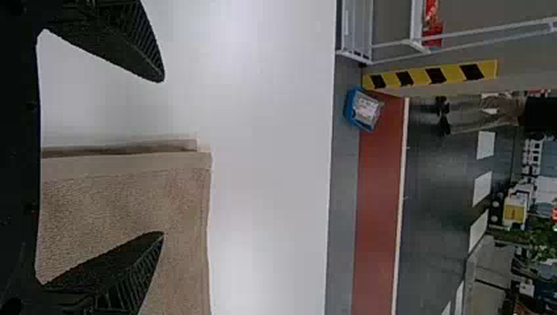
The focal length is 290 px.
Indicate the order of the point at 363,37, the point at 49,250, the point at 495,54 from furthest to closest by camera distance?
the point at 363,37
the point at 495,54
the point at 49,250

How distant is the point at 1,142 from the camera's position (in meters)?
0.12

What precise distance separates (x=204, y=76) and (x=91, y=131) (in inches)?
4.61

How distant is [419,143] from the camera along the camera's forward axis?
315.1 cm

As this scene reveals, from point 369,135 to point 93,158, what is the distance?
7.452 feet

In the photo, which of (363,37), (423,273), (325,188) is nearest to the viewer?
(325,188)

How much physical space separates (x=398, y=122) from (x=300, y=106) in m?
2.57

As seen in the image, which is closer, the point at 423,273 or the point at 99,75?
the point at 99,75

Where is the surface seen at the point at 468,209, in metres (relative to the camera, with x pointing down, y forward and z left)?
(0.997, 5.292, -3.560)

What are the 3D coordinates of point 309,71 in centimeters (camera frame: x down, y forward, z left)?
(-12.1, 40.4, -4.4)

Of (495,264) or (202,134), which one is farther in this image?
(495,264)

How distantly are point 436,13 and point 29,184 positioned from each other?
1.90 m

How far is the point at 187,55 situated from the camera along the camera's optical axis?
279 millimetres

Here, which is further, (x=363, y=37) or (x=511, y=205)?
(x=511, y=205)

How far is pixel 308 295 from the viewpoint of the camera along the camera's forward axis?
0.45m

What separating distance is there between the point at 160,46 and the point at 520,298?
14740 mm

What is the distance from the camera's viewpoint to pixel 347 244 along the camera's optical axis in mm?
2188

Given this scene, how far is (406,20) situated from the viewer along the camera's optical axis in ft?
6.02

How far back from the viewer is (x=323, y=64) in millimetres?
426

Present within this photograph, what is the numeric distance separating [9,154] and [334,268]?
2191 mm

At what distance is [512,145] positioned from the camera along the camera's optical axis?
9.28 meters

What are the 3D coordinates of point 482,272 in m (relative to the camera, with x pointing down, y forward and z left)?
(2.561, 6.200, -4.497)

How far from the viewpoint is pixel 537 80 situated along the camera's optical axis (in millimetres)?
1642
